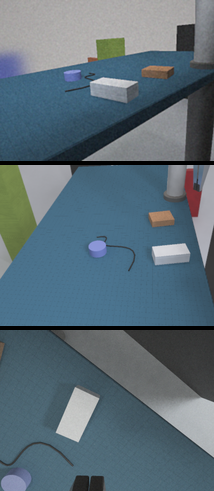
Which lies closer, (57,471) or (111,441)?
(111,441)

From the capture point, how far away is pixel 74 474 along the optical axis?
0.360 meters

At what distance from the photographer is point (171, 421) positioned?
4.222ft

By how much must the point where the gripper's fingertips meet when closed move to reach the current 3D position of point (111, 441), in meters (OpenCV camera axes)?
(0.020, 0.019, 0.233)

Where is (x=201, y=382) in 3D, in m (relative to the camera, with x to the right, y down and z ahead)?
(0.527, -0.157, 0.880)

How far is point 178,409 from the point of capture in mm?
1259

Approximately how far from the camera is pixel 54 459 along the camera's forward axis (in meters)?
0.349

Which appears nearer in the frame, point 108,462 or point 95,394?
point 95,394

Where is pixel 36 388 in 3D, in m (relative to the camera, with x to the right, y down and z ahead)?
(-0.134, -0.043, 0.303)

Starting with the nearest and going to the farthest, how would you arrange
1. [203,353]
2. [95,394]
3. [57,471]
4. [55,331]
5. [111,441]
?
1. [95,394]
2. [111,441]
3. [57,471]
4. [203,353]
5. [55,331]

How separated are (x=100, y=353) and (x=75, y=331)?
0.742ft

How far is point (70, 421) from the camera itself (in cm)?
29.0

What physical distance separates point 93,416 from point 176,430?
173mm

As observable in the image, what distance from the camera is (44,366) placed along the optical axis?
0.292 meters

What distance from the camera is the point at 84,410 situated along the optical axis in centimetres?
28.4

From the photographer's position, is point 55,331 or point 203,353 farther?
point 55,331

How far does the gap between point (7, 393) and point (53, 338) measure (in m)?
0.139

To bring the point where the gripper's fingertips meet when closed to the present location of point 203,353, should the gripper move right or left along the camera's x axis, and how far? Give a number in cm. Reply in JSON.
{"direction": "right", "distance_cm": 35.6}

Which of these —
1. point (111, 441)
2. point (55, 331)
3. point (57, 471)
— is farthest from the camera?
point (55, 331)

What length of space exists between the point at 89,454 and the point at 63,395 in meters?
0.138

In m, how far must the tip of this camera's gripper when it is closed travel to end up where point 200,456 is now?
0.331

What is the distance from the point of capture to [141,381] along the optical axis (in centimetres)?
119.5

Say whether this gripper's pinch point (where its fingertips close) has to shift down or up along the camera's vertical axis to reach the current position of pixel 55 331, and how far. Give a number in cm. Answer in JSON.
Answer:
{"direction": "up", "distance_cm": 49.1}

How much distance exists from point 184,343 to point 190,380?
48.7 cm

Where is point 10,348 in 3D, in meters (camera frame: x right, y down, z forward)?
(-0.171, -0.111, 0.282)

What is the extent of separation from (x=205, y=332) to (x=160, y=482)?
0.424m

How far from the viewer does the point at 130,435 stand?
33.2 centimetres
